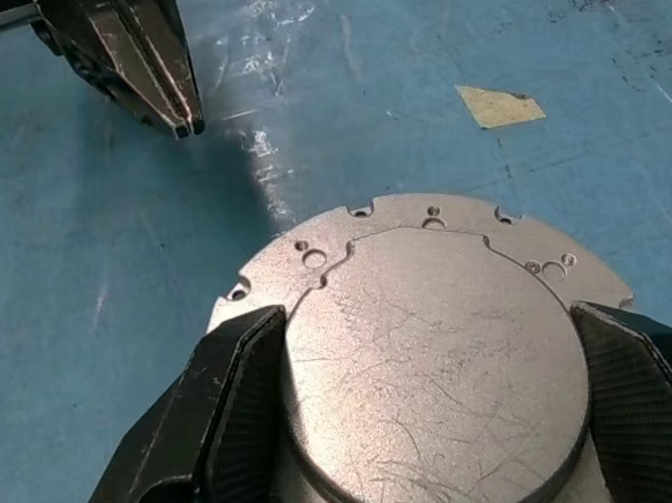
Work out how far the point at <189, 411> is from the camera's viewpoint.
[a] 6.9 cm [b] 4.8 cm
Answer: a
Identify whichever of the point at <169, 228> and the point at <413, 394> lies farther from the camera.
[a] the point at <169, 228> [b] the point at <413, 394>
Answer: a
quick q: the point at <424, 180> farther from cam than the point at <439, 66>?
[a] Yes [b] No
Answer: b
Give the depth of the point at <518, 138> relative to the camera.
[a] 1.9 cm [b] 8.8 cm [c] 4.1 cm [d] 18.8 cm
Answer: d
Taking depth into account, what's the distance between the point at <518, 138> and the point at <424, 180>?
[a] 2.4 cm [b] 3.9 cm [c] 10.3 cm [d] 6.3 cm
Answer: b
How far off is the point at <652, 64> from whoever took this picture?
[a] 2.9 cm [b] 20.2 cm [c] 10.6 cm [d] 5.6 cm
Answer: b
